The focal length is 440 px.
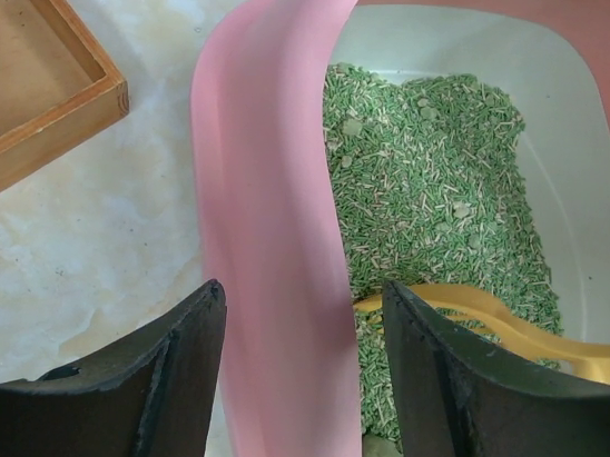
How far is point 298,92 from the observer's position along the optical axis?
0.467ft

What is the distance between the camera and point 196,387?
4.28 inches

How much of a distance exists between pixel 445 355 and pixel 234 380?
0.413ft

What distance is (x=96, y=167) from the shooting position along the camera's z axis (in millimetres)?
250

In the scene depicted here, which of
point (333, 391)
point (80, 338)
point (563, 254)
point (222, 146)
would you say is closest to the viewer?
point (333, 391)

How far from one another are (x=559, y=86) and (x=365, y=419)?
26.3 cm

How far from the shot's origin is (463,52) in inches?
11.88

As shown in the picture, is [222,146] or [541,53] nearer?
[222,146]

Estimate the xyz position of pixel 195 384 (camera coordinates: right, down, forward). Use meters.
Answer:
(-0.027, 0.039, 0.108)

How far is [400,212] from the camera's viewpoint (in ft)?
0.907

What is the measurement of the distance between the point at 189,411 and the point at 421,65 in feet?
0.935

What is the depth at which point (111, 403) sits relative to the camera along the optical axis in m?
0.062

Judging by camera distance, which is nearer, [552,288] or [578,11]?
[578,11]

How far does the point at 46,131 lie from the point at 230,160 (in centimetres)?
9.6

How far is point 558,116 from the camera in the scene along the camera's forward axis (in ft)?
1.031

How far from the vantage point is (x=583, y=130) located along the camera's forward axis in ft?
0.986

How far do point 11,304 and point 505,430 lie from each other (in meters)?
0.252

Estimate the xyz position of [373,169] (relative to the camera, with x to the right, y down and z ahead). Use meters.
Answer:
(0.044, -0.037, 0.278)

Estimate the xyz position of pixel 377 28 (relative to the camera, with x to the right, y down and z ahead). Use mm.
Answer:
(43, -119, 259)

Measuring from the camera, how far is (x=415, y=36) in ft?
0.901

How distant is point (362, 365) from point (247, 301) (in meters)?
0.121

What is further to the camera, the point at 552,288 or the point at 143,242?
the point at 552,288

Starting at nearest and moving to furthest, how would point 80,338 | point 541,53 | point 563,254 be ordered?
point 80,338, point 541,53, point 563,254
